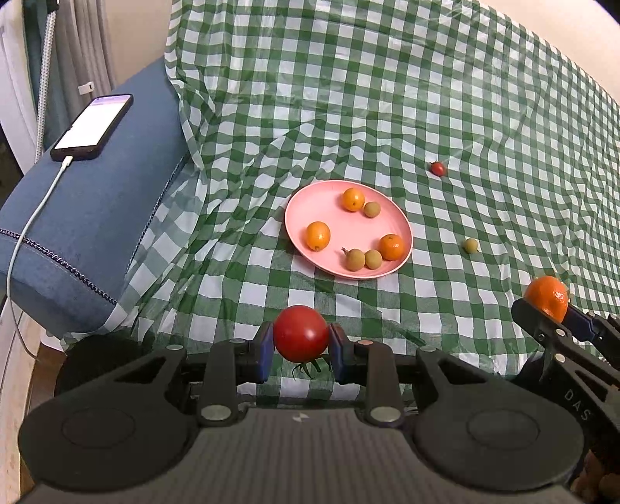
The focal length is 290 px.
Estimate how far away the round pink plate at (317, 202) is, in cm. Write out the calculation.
Physical size ≈ 19.9 cm
Edges: (284, 218), (412, 241)
Size in pixels = √((412 - 284)² + (241 - 218)²) = 130 px
Distance = focal length × physical size / size in pixels = 290 × 19.9 / 130 = 44.4 cm
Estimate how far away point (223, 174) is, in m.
0.48
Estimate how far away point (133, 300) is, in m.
0.29
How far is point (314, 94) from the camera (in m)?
0.59
